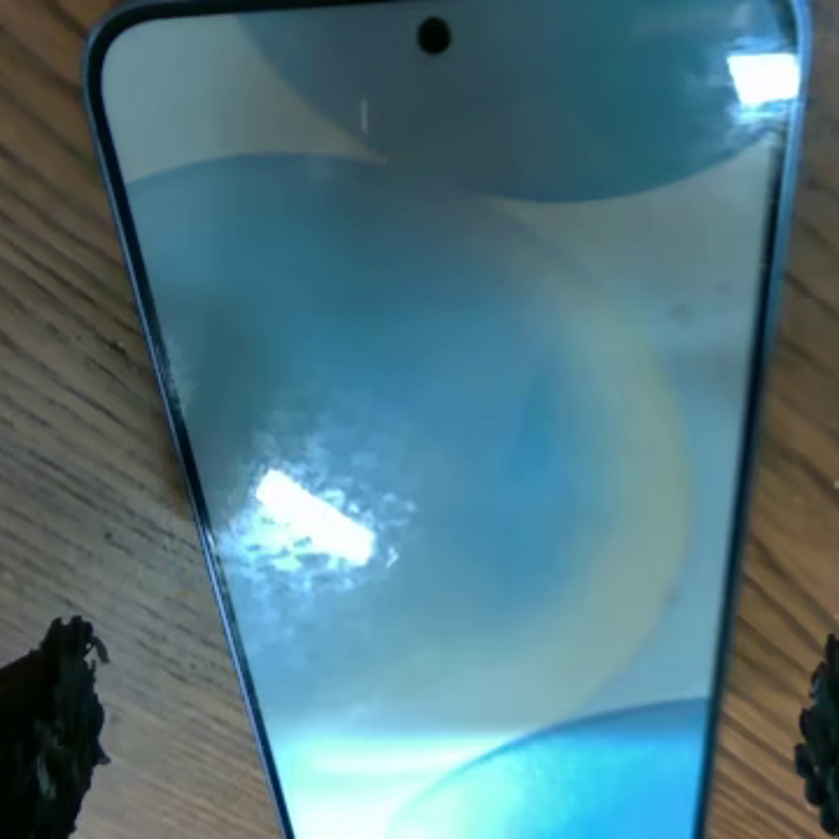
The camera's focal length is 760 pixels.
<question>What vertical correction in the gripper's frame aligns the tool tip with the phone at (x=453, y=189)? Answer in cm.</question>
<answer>up 5.8 centimetres</answer>
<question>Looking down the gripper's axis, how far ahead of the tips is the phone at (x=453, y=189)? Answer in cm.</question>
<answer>1.7 centimetres</answer>
